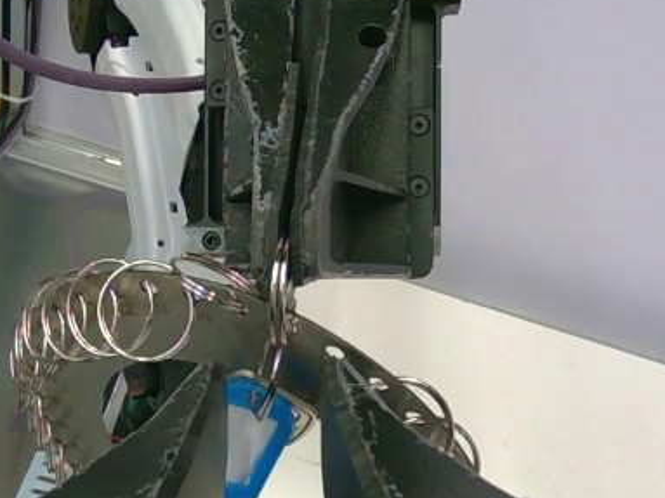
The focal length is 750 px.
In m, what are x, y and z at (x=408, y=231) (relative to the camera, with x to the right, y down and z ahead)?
(0.022, -0.005, 0.221)

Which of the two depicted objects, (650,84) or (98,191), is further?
(98,191)

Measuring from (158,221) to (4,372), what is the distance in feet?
0.669

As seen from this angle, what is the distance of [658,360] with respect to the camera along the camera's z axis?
0.897 meters

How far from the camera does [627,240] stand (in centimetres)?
80.1

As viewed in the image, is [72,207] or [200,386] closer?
[200,386]

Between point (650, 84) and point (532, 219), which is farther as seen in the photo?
point (532, 219)

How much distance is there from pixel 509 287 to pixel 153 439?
789mm

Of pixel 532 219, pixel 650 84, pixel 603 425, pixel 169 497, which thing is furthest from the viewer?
pixel 532 219

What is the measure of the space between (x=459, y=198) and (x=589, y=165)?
0.128 m

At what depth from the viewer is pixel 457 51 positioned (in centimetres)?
68.8

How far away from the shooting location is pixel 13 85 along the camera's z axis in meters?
0.744

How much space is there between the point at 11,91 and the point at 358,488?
0.764m

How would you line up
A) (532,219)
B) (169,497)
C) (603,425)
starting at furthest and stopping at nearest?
(532,219) > (603,425) > (169,497)

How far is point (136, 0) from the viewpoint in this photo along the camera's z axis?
1.484ft

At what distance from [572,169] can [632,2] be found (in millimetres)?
165

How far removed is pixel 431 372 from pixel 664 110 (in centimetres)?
31.9

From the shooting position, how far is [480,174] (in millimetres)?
766

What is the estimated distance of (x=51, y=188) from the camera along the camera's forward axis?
2.394 ft

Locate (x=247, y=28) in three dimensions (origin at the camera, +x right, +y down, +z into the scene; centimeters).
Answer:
(-2.4, -6.0, 20.5)

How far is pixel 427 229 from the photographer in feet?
0.733

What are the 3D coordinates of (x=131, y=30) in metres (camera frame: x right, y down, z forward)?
(-0.135, -0.146, 0.498)

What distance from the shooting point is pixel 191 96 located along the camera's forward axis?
387mm
